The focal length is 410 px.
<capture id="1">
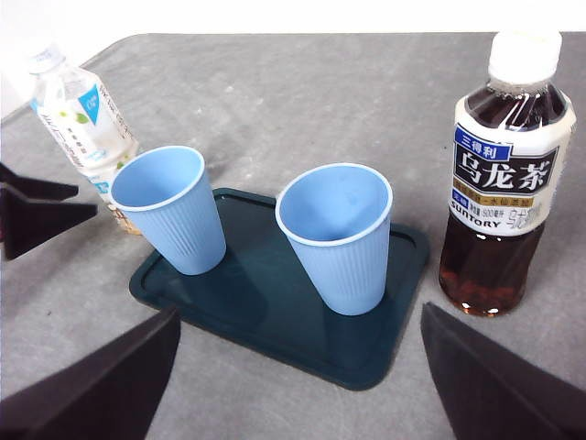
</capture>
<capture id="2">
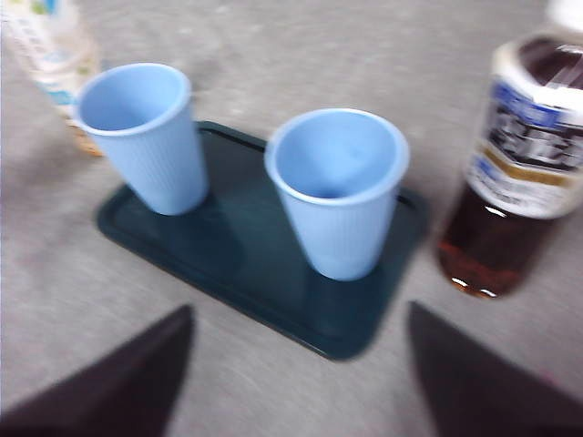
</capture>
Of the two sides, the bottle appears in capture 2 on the left.
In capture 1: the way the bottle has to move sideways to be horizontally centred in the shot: left.
